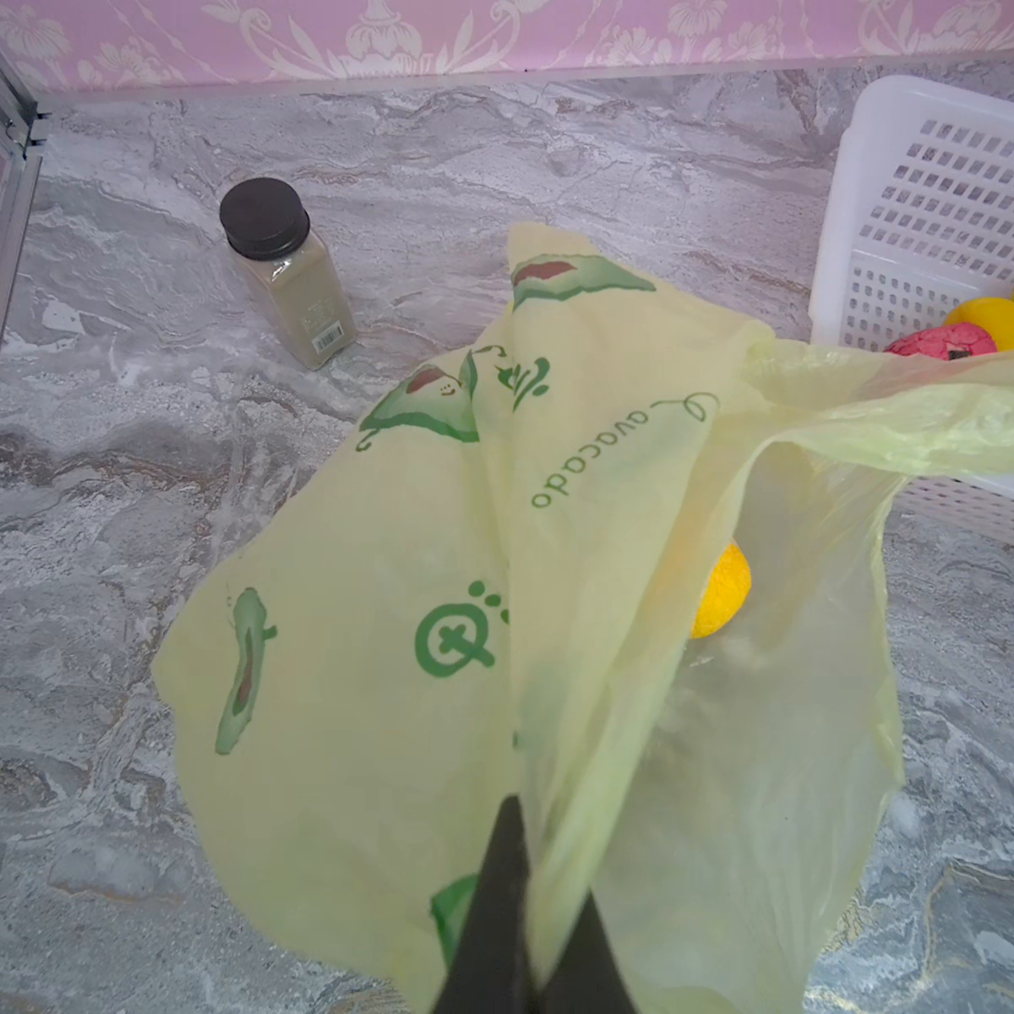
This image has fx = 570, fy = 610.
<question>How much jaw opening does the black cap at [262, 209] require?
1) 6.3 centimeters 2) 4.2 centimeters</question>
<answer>2</answer>
